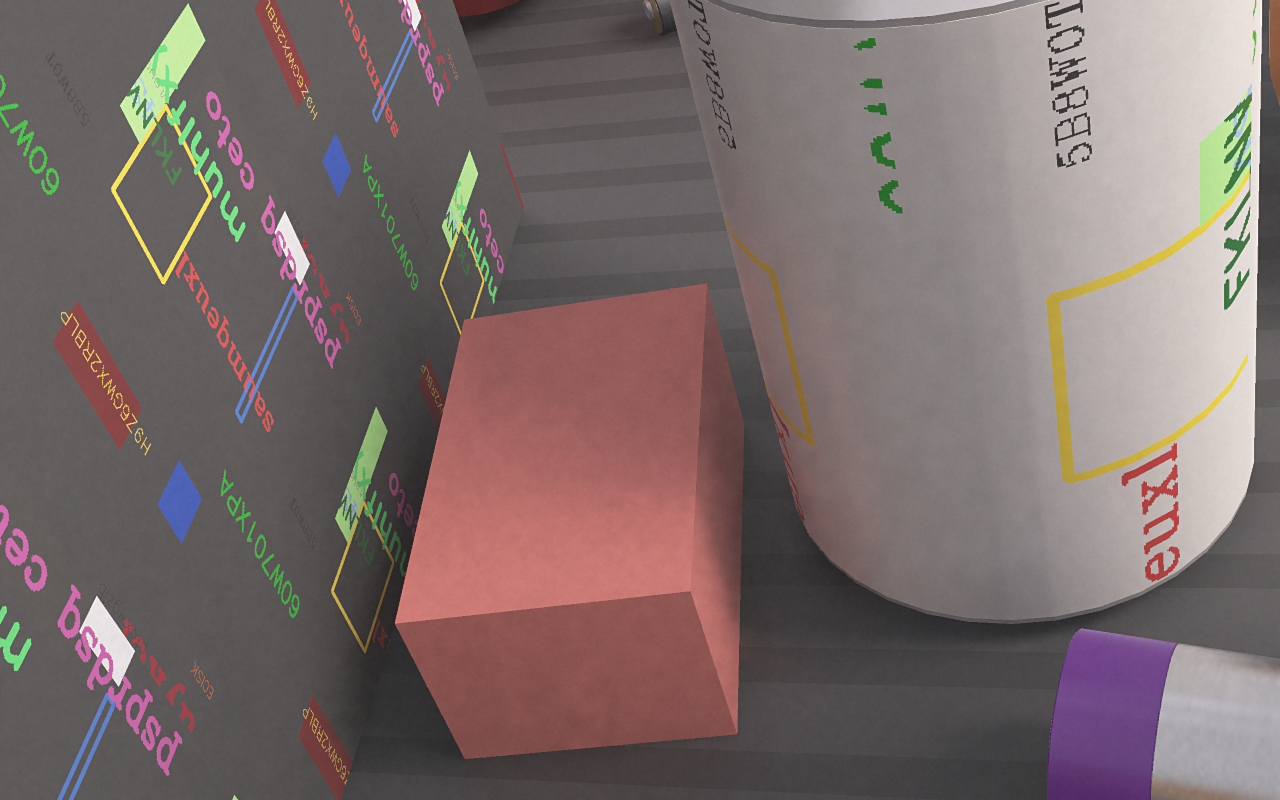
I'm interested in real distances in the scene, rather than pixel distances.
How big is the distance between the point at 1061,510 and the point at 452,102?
0.16m

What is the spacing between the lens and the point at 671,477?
0.24 m

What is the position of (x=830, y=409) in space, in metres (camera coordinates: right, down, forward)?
(0.027, 0.001, 0.224)

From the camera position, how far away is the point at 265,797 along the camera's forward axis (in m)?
0.23

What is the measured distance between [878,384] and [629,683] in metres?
0.06

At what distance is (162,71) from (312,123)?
0.04 meters

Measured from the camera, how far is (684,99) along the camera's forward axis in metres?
0.38

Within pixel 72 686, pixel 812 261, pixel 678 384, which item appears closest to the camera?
pixel 72 686

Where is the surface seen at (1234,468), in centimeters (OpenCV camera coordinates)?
(8.7, 1.0, 23.5)

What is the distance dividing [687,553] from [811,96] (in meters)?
0.07

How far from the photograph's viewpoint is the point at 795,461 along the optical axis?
0.25 metres

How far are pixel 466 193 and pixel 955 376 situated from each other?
14.5 centimetres

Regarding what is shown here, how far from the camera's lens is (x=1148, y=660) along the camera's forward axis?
20.1 centimetres

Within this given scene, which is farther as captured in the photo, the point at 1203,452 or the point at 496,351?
the point at 496,351

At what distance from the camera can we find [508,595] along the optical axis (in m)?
0.23

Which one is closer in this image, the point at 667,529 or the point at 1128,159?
the point at 1128,159

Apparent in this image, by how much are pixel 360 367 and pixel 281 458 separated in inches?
1.32

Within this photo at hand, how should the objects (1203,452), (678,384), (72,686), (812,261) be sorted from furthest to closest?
1. (678,384)
2. (1203,452)
3. (812,261)
4. (72,686)

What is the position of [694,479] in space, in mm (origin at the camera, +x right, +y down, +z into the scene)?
(8, 12, 234)

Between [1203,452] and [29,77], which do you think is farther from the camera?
[1203,452]

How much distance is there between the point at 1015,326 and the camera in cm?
20.0

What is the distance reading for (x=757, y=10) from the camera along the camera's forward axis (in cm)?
18.2

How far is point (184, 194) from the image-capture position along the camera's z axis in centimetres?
21.7
